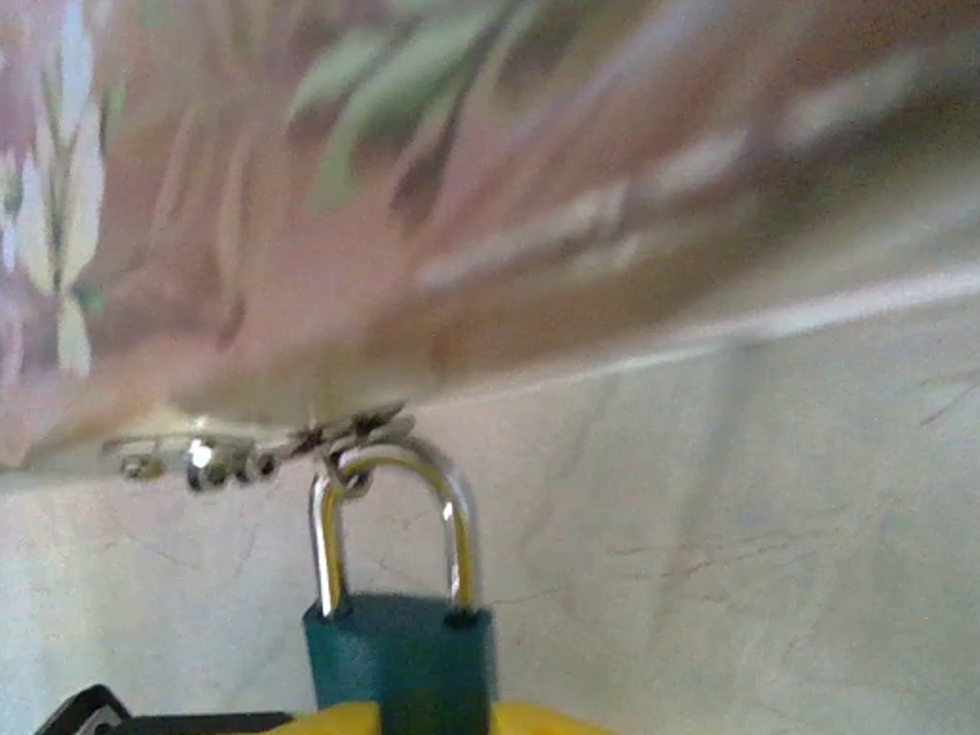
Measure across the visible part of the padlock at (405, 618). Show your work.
Actual size ~ 2.4 cm
Edge pixels: (304, 625), (488, 613)
Size in pixels = sqrt((488 - 304)**2 + (625 - 613)**2) = 184 px
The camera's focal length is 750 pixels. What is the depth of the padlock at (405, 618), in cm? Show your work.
Distance = focal length * actual size / size in pixels = 750 * 2.4 / 184 = 9.8 cm
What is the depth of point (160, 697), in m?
0.283
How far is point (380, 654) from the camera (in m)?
0.093
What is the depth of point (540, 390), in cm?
13.7
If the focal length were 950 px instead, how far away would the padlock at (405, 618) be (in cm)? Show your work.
Distance = focal length * actual size / size in pixels = 950 * 2.4 / 184 = 12.4 cm
